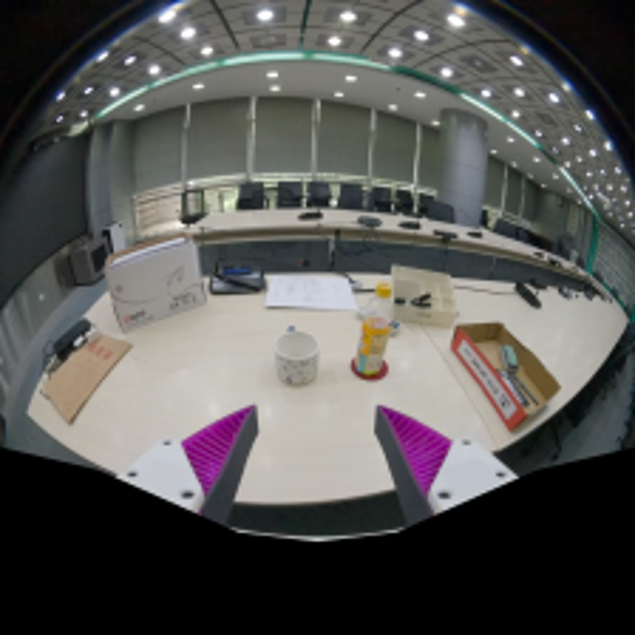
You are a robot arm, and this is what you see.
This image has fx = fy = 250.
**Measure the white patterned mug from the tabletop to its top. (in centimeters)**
I'd say 8.0 centimeters.

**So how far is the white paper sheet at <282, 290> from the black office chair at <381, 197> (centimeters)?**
Approximately 536.8 centimeters.

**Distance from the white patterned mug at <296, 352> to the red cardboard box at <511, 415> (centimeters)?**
They're about 53.1 centimeters apart.

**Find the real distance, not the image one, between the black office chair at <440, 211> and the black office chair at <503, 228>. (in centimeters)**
Best guess: 116.8 centimeters.

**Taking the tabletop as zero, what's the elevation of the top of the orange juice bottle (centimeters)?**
Its top is 15.0 centimeters up.

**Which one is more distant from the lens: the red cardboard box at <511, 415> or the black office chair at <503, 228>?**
the black office chair

